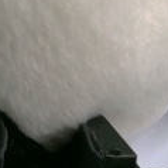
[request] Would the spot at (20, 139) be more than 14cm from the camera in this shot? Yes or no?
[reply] No.
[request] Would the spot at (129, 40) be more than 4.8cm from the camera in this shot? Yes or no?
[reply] Yes.
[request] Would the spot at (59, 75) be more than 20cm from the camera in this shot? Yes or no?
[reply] No.
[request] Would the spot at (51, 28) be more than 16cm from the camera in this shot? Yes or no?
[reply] No.
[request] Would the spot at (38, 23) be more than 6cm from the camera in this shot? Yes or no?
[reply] Yes.
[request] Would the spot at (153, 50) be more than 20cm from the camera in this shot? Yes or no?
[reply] No.
